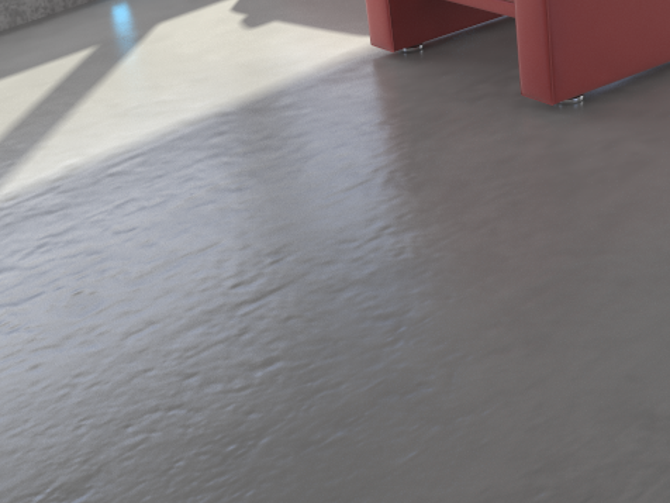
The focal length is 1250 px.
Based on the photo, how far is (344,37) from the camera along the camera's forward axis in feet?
18.3

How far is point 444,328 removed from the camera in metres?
3.21

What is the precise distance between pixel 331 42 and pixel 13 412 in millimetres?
2884

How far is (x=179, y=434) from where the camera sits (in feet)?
9.60

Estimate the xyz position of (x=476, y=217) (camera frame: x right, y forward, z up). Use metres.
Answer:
(0.42, 3.76, 0.10)

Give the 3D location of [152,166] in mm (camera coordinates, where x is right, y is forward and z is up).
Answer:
(-659, 4476, 305)

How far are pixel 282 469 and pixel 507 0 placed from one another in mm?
2509

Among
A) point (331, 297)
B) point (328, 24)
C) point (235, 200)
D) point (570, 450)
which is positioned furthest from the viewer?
point (328, 24)

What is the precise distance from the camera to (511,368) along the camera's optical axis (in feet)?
9.87

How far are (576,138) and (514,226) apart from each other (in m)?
0.66

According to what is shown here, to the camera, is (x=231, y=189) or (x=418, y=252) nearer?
(x=418, y=252)

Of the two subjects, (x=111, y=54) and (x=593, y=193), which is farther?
(x=111, y=54)

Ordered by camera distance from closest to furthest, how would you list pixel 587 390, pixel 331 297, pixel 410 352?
1. pixel 587 390
2. pixel 410 352
3. pixel 331 297

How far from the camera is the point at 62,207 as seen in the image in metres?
4.25

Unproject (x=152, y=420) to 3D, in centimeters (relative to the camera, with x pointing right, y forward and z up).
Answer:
(-44, 300, -41)

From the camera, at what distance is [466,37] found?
5350 mm

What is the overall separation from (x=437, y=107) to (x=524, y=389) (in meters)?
1.91

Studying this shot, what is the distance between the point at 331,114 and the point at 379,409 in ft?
6.57

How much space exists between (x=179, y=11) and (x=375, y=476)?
416 cm

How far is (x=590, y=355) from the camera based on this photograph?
302 centimetres

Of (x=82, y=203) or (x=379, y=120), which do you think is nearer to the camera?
(x=82, y=203)

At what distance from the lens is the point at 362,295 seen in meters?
3.42

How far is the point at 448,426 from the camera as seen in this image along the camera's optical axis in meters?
2.83
